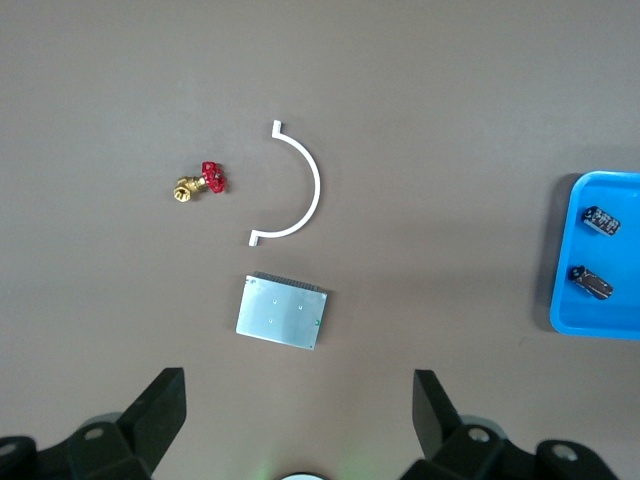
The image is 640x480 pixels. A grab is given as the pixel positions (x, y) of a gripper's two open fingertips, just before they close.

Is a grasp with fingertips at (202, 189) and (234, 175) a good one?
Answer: Yes

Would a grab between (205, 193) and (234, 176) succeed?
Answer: Yes

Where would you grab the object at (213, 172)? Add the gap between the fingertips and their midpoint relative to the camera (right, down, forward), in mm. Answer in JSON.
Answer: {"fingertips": [[208, 156], [227, 196]], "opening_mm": 68, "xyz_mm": [-164, -106, 604]}

